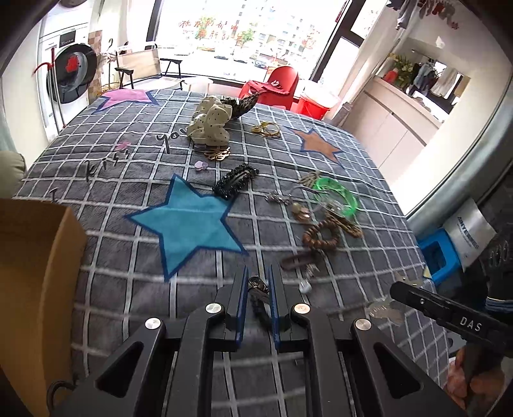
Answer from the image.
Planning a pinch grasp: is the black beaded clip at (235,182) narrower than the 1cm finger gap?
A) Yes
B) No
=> B
